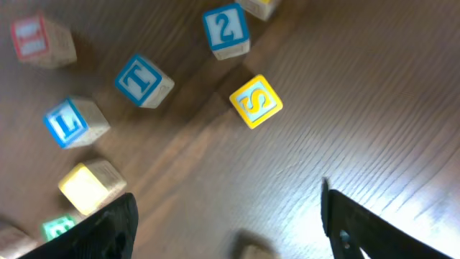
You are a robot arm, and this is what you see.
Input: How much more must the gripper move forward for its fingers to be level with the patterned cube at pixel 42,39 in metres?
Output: 0.13 metres more.
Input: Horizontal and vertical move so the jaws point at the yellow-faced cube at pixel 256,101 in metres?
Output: That's 0.02 metres right and 0.02 metres up.
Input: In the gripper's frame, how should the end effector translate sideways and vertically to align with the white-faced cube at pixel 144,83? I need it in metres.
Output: It's 0.06 metres left and 0.03 metres up in the gripper's frame.
